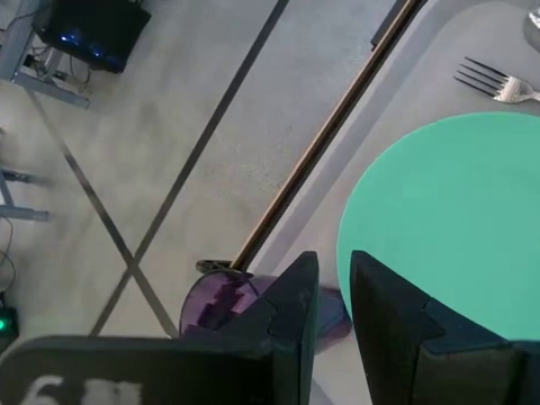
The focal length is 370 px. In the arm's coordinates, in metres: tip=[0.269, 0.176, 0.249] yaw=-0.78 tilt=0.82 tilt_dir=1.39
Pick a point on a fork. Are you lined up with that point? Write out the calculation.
Fork: pixel (504, 88)
Going straight down, the gripper lands at: (461, 302)
Gap right in the picture ≈ 0.064 m
Gap up in the picture ≈ 0.188 m
Picture right, in the arm's axes = (cos(yaw), sin(yaw)) = (cos(-0.78), sin(-0.78)) = (0.711, -0.703)
Picture up, in the arm's axes = (-sin(yaw), cos(yaw)) = (0.703, 0.711)
Move = gap right × picture right + gap up × picture up = 0.064 × (0.711, -0.703) + 0.188 × (0.703, 0.711) = (0.178, 0.089) m
New position = tip + move = (0.269, 0.176) + (0.178, 0.089) = (0.447, 0.265) m
Length of the move = √(0.178² + 0.089²) = 0.199 m
Lined up (within 0.02 m)? 0.199 ≥ 0.02, so no
